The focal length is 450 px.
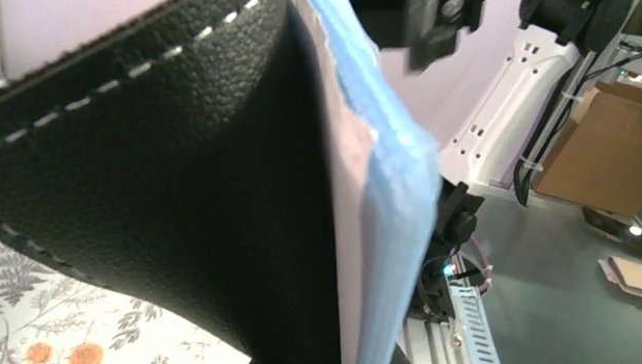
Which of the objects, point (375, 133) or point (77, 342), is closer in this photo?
point (375, 133)

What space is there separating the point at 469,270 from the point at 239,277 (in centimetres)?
62.8

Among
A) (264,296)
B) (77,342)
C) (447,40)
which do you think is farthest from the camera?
(77,342)

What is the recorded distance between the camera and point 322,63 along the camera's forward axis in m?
0.060

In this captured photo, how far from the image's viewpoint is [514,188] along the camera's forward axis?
0.894 meters

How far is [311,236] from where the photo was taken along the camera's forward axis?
6.7cm

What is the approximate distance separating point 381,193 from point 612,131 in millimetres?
960

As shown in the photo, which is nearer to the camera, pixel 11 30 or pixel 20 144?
pixel 20 144

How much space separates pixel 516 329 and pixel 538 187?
1.369ft

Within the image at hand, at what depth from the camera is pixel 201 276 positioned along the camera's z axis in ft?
0.211

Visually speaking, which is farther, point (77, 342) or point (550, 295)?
point (550, 295)

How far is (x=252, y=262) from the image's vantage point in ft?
0.214

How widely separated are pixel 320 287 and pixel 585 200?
3.300 feet

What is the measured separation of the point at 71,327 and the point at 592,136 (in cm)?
88.7

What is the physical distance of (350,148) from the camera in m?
0.053

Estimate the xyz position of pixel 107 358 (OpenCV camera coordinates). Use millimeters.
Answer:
(-197, 162, 414)

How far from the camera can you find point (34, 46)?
0.809 m

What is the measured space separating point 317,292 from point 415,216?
1.04 inches

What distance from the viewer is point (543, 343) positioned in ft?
1.864

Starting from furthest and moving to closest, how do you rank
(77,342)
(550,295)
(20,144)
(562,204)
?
(562,204) > (550,295) > (77,342) > (20,144)

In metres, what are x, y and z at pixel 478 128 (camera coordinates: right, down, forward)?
(0.183, -0.062, 0.520)

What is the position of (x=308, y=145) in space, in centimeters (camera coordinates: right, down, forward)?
(-0.2, -0.5, 6.4)

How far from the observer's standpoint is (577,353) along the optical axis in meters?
0.569
